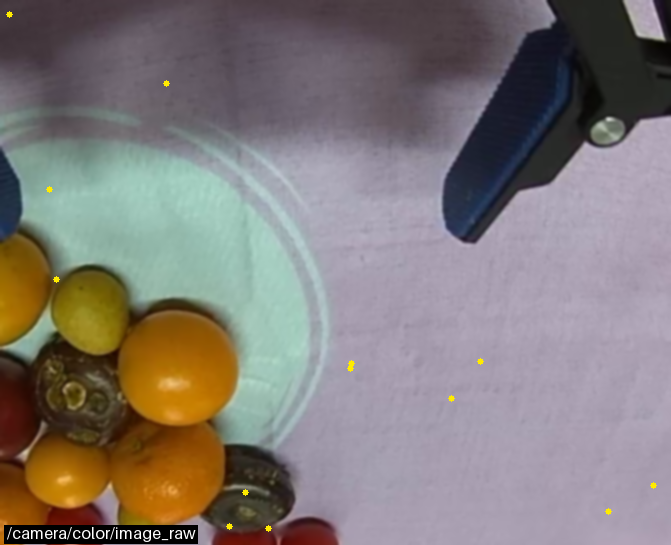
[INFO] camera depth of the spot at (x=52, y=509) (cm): 20
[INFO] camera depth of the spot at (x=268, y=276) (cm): 17
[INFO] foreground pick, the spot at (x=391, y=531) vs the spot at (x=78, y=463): spot at (x=78, y=463)
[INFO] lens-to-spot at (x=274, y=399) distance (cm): 19
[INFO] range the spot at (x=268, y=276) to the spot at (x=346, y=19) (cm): 8
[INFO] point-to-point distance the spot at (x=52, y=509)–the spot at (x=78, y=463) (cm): 6
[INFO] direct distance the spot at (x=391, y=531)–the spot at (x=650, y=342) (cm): 15
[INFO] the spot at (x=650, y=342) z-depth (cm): 19
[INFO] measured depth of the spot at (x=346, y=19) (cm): 13
